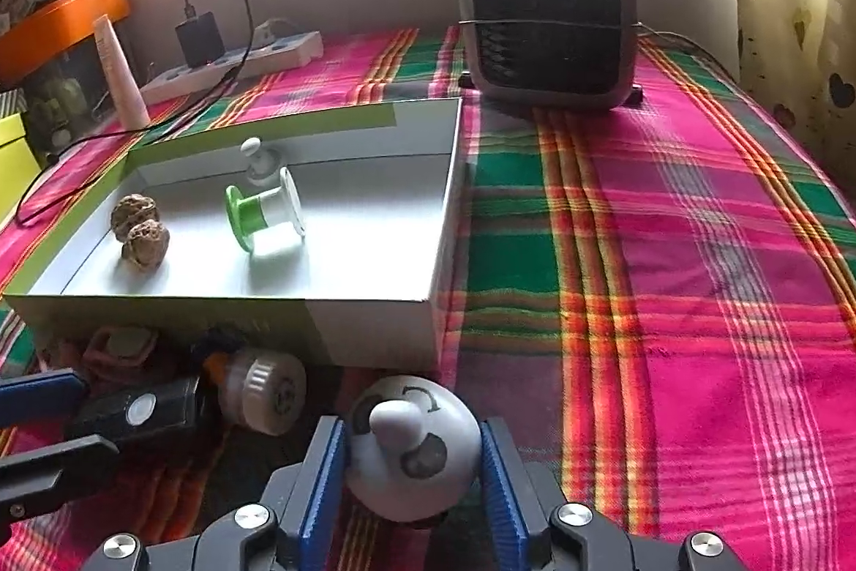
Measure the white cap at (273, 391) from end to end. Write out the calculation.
Actual size ~ 2.5 cm
Opposite edges: (267, 434), (279, 352)
Apparent size = sqrt((279 - 267)**2 + (434 - 352)**2) = 83 px
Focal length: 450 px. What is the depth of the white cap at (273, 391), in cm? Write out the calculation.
Distance from the camera = focal length * actual size / apparent size = 450 * 2.5 / 83 = 13.6 cm
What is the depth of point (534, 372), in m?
0.15
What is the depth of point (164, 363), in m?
0.16
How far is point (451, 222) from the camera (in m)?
0.17
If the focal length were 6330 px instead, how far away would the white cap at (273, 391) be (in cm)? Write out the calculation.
Distance from the camera = focal length * actual size / apparent size = 6330 * 2.5 / 83 = 190.7 cm
